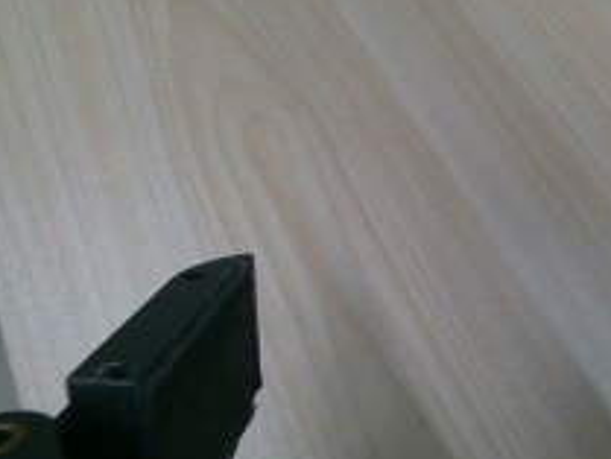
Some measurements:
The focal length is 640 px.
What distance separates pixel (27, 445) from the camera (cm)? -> 6.3 cm
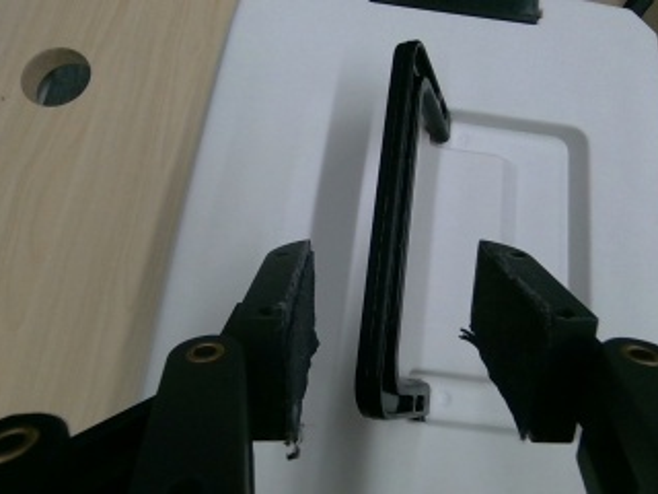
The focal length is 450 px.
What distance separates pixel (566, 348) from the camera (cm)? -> 7.0 cm
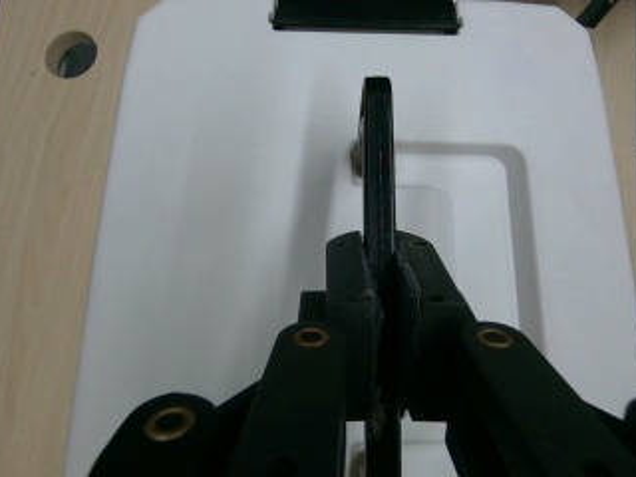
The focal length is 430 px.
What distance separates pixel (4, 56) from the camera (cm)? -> 42.1 cm
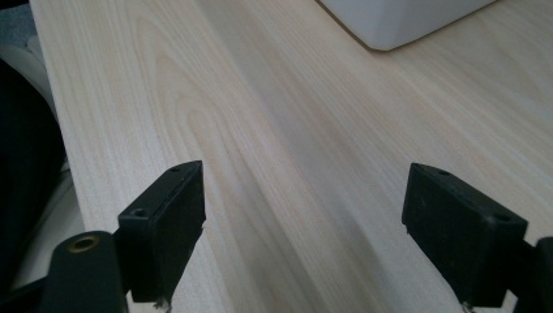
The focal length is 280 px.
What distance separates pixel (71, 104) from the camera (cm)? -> 16.9 cm
